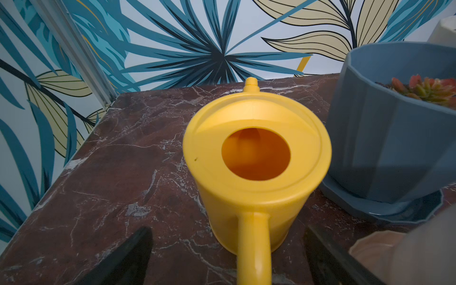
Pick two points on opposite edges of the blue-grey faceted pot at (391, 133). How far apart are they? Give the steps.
True span ≈ 16.4 cm
Opposite edges: (390, 42), (390, 202)
Span in the image = 202 - 42 = 160 px
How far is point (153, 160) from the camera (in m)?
0.252
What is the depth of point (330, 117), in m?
0.180
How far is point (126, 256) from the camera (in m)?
0.072
